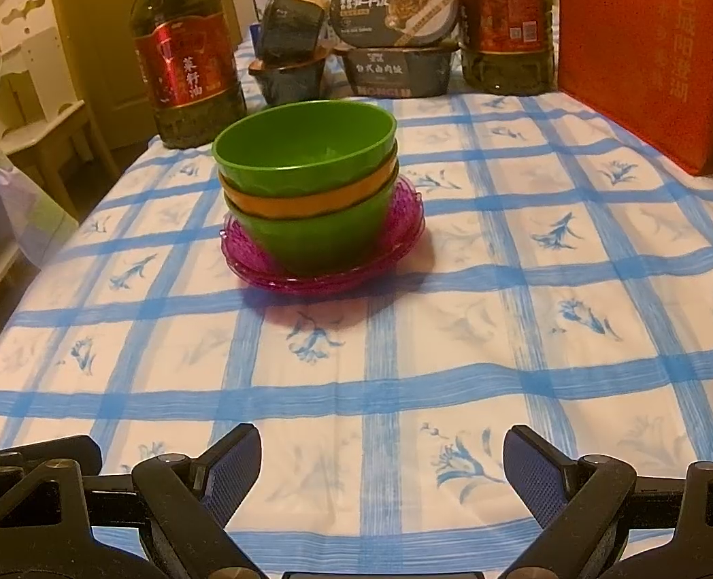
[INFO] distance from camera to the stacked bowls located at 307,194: 14.2 inches
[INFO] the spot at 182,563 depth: 2.4 inches
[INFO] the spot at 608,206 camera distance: 18.7 inches
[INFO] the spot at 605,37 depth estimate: 22.9 inches
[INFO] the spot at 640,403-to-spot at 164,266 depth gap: 8.6 inches
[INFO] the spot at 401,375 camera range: 14.2 inches
